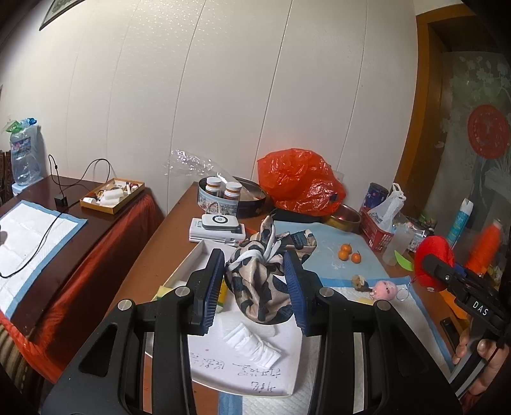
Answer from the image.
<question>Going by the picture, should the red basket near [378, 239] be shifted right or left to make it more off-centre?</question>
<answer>Right.</answer>
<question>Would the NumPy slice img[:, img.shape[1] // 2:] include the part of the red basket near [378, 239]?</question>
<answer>Yes.</answer>
